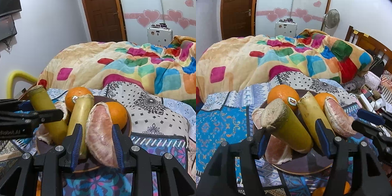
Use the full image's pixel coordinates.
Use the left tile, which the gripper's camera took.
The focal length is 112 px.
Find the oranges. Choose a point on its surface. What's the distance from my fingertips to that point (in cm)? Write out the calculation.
Where the fingertips would meet: at (96, 131), depth ≈ 12.9 cm
Oranges: at (116, 115), depth ≈ 17.0 cm
Ahead = object depth − fingertip depth = 17.0 − 12.9 = 4.1 cm
Right of the fingertips ≈ 3.0 cm
Down from the fingertips ≈ -1.4 cm
Distance = √(ahead² + right² + down²) = √(4.1² + 3.0² + (-1.4)²) = 5.3 cm
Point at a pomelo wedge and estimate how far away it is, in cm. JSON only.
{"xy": [102, 136], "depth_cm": 14.0}
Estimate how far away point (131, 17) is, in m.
1.39
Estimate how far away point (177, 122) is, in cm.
17.6
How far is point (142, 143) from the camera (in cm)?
16.9
